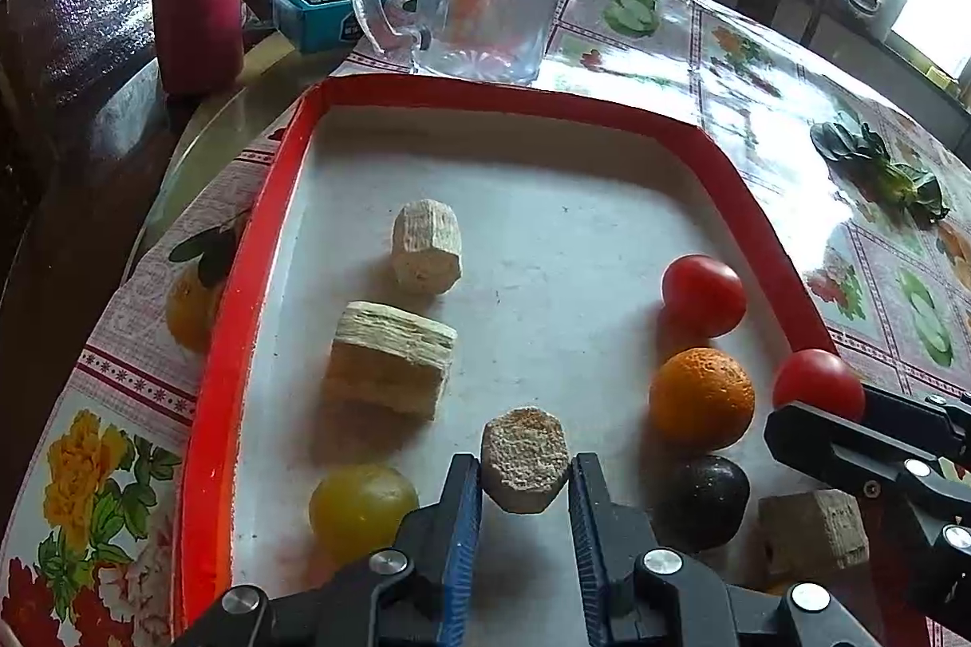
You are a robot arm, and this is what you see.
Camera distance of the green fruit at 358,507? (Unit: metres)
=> From the lens, the green fruit at 358,507 is about 0.104 m away.
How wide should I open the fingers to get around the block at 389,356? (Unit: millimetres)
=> The block at 389,356 is roughly 32 mm across.
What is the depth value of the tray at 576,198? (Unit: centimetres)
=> The camera sees the tray at 576,198 at a depth of 22.0 cm.
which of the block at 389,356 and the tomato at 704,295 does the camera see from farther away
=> Out of the block at 389,356 and the tomato at 704,295, the one further from the camera is the tomato.
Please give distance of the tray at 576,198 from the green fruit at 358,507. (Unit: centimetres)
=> The 3D distance between the tray at 576,198 and the green fruit at 358,507 comes to 16.8 cm.
